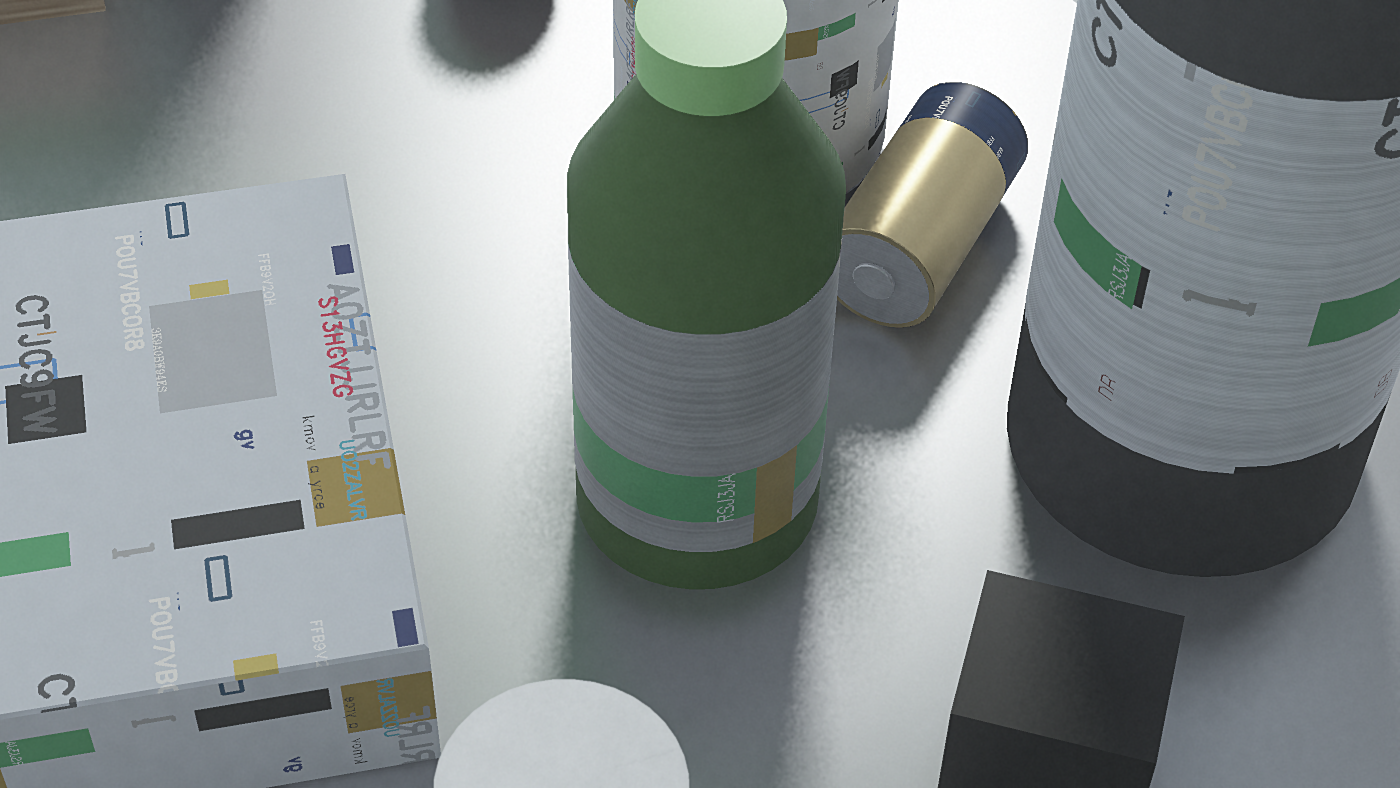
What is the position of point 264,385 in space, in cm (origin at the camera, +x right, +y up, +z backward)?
(-9.9, 0.2, -57.9)

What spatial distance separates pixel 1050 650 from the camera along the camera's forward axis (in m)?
0.537

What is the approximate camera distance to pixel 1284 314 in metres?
0.532

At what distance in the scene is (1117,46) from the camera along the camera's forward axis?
50.8 cm

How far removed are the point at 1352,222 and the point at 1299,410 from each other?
0.197 ft

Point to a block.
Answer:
(1059, 690)

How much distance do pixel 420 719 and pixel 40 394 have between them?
0.379 feet

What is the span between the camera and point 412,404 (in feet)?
2.080

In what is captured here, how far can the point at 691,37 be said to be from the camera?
0.497 metres

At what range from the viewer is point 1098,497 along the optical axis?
596 millimetres

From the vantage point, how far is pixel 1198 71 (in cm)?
49.2

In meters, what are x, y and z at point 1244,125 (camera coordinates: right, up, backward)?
(0.106, 0.052, -0.495)

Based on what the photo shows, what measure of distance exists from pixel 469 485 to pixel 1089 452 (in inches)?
5.88

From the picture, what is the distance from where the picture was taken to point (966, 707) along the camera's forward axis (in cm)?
52.7

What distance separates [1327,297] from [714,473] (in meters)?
0.138

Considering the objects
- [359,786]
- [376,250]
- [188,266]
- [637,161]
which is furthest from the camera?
[376,250]

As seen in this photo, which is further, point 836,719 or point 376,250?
point 376,250

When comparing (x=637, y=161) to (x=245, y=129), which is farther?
(x=245, y=129)
